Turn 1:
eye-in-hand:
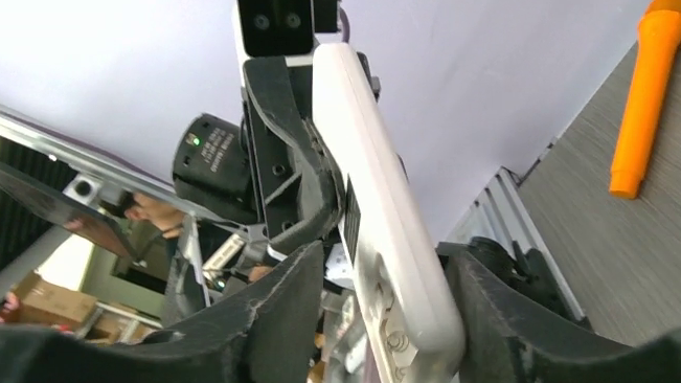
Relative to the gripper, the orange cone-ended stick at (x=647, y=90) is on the right.
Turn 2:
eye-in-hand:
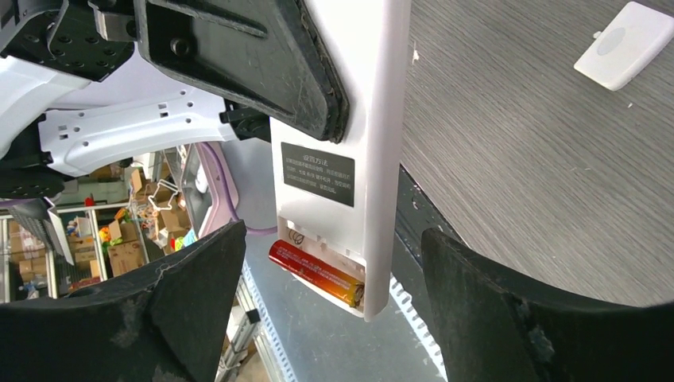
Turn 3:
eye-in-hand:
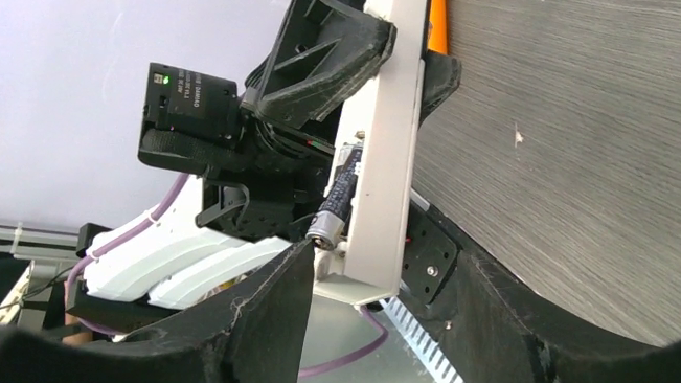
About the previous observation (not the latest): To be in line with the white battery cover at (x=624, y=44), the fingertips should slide 19.7 centimeters right.
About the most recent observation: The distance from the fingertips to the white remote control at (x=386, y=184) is 2.5 centimeters.
